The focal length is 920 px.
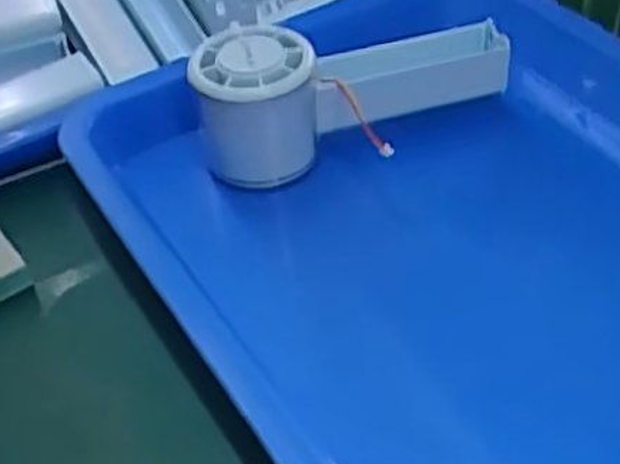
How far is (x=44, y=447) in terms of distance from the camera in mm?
361

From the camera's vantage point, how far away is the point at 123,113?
1.502ft

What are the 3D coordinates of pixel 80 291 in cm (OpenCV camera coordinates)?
(-10.3, 2.7, 41.3)

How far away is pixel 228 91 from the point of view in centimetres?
39.8

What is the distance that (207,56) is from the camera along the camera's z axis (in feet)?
1.360

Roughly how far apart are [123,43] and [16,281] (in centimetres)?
16.4

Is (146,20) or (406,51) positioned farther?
(146,20)

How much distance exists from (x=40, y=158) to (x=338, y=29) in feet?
0.577

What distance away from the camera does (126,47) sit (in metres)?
0.500

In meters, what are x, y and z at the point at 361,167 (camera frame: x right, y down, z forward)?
(0.025, -0.032, 0.452)

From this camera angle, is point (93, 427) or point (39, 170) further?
point (39, 170)

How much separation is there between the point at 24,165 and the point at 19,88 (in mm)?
49

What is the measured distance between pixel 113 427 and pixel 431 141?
0.210 metres

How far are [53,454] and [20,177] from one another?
154 mm

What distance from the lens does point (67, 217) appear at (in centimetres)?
43.6

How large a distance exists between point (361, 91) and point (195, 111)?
0.287 feet

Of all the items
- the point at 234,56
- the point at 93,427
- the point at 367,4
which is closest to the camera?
the point at 93,427

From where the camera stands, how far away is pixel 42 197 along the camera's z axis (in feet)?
1.460

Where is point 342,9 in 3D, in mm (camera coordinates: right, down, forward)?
(18, -123, 505)

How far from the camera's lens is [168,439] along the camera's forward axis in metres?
0.349

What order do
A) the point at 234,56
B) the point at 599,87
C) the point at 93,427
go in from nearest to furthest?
the point at 93,427 → the point at 234,56 → the point at 599,87

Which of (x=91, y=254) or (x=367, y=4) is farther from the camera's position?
(x=367, y=4)

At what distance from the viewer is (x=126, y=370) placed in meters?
0.377
